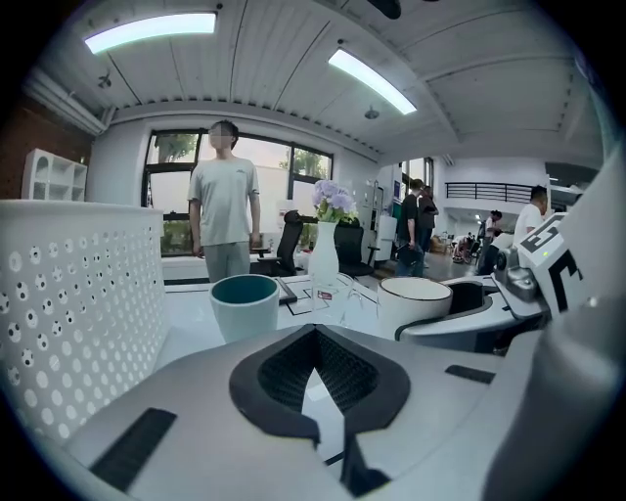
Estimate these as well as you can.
How far back from the point at 278,230 is the point at 365,255 along the optical axis? [m] No need to be exact. Format: JSON Answer: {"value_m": 0.8}
Say how far the point at 335,238 is from the point at 176,239. [m] No need to be exact. Format: JSON Answer: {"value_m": 2.7}
Please identify which of the point at 266,217 and the point at 335,238 is nearest the camera. Format: JSON Answer: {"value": "point at 335,238"}
What's the distance to the point at 286,186 from the camera position? [m] No need to be exact. Format: JSON Answer: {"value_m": 2.7}
How far away from the viewer does the point at 346,225 sit? [m] No need to be exact. Format: JSON Answer: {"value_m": 2.2}
Quick one: depth of the point at 176,239? [m] No need to be exact. Format: JSON Answer: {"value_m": 2.0}
What is the distance between the point at 278,230 and the point at 346,225, measured point to point? [m] No need to be exact. Format: JSON Answer: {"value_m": 1.1}
